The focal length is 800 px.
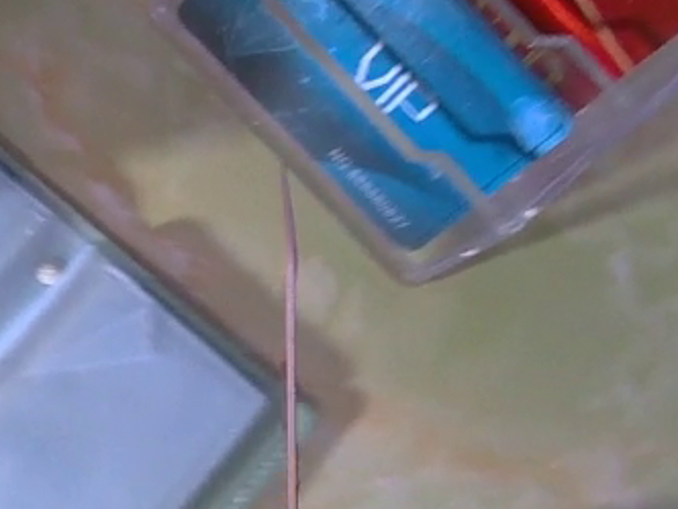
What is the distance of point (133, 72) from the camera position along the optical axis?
212 millimetres

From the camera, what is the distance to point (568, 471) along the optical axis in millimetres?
228

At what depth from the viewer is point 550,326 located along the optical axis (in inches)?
8.98

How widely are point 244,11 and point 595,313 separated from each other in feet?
0.42

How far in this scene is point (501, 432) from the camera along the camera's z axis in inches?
8.86

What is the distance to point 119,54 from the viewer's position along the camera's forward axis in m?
0.21

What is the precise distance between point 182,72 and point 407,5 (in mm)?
67

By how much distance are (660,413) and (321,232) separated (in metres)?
0.11

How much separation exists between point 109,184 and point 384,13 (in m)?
0.09

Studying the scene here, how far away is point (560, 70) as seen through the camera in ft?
0.58

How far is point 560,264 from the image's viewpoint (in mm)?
229

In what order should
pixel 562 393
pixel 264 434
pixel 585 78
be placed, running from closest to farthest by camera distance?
pixel 585 78 < pixel 264 434 < pixel 562 393

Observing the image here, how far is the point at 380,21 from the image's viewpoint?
0.604ft

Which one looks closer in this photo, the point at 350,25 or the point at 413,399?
the point at 350,25

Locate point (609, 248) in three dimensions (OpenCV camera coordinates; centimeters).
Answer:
(7.6, -0.2, 23.1)

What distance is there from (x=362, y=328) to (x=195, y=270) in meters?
0.05

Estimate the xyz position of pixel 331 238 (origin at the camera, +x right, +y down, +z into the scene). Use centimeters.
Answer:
(-0.2, -0.4, 21.9)

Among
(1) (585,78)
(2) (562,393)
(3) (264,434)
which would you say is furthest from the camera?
(2) (562,393)

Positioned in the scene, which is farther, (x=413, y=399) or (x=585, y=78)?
(x=413, y=399)

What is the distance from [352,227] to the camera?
0.22m

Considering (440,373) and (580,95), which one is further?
(440,373)

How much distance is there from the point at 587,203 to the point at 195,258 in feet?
0.36

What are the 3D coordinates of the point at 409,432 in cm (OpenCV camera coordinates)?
(1.9, 4.9, 22.1)
